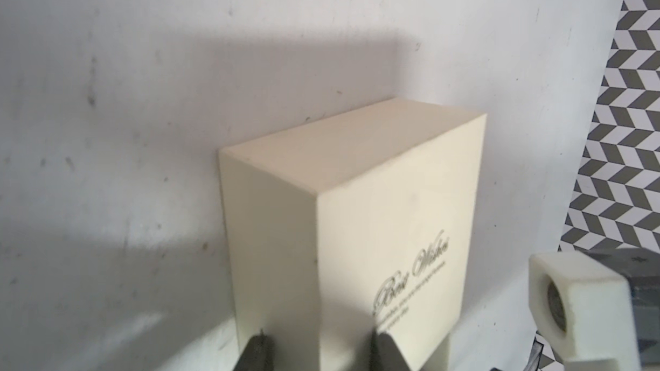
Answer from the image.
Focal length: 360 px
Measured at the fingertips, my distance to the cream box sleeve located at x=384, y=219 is 1.6 inches.
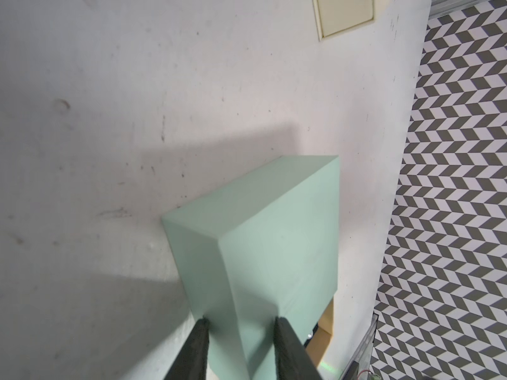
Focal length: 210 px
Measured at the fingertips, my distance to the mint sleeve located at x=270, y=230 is 1.8 inches.
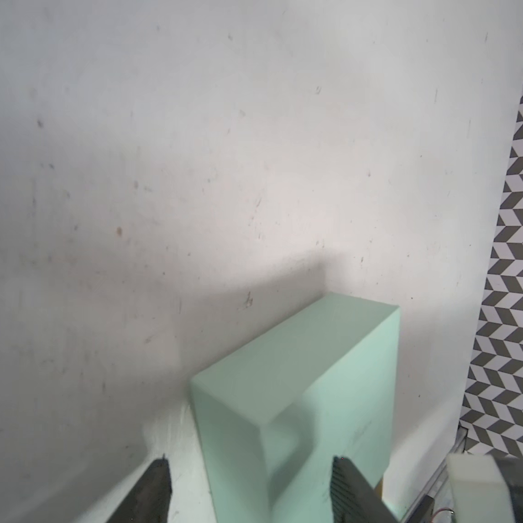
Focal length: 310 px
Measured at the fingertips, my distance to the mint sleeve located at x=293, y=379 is 1.2 inches.
